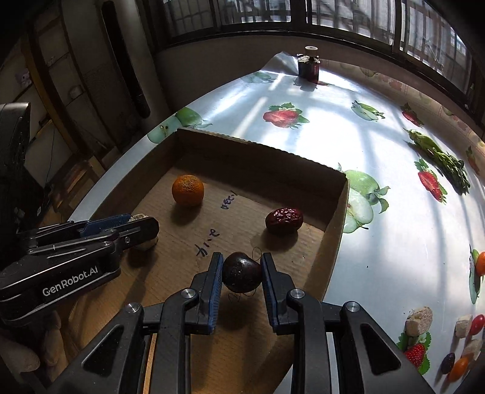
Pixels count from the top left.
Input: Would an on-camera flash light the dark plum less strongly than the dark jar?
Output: no
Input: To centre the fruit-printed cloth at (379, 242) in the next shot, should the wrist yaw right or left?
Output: right
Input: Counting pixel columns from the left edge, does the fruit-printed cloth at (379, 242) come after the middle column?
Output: yes
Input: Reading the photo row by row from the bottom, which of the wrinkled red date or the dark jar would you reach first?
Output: the wrinkled red date
